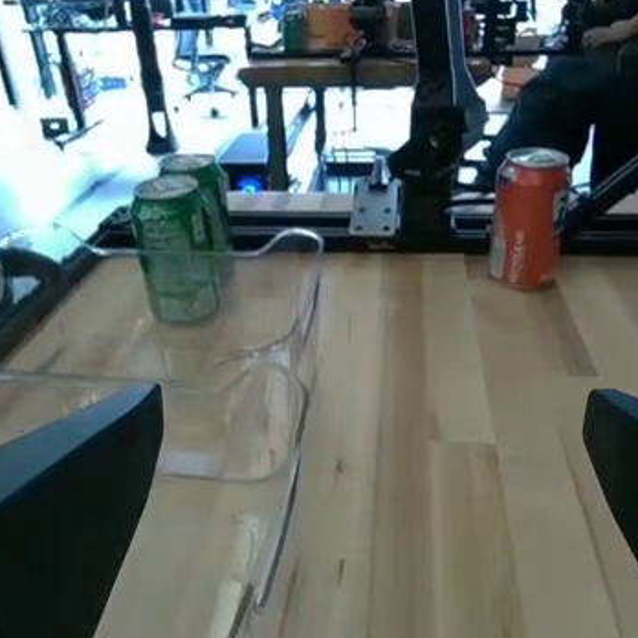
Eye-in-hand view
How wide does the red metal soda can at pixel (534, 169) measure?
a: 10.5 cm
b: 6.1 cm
b
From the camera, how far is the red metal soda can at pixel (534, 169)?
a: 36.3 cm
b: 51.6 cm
b
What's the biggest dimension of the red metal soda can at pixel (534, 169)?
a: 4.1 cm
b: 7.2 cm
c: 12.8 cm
c
